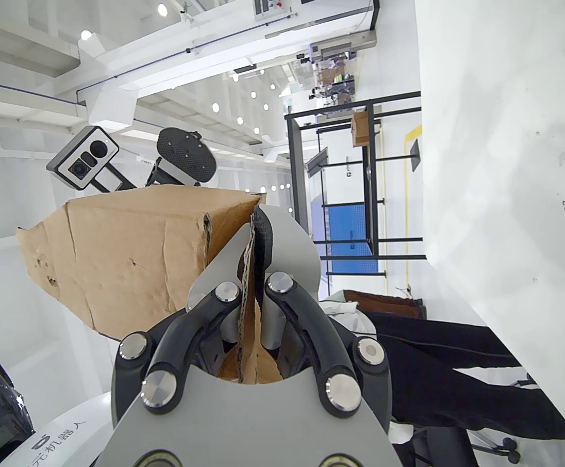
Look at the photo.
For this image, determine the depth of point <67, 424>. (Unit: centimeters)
Around 25.5 cm.
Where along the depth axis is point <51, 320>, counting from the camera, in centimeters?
Around 245.7 cm.
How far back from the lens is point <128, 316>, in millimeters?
Around 122 mm.
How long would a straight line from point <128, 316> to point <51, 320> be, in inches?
Around 136.2 in.
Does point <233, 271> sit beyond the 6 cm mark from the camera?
Yes.
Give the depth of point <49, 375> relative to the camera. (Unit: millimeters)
Around 2360 mm.
